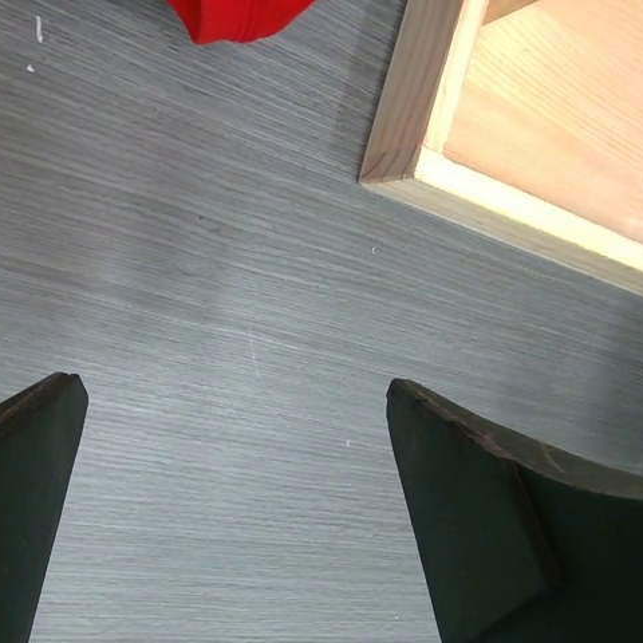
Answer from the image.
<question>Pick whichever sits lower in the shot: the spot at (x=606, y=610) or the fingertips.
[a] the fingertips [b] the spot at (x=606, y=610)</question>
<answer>b</answer>
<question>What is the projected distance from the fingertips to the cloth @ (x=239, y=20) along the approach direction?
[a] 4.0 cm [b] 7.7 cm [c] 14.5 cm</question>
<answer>c</answer>
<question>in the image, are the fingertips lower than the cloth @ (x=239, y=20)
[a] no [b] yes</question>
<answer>b</answer>
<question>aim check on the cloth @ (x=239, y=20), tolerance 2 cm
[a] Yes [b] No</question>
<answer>b</answer>
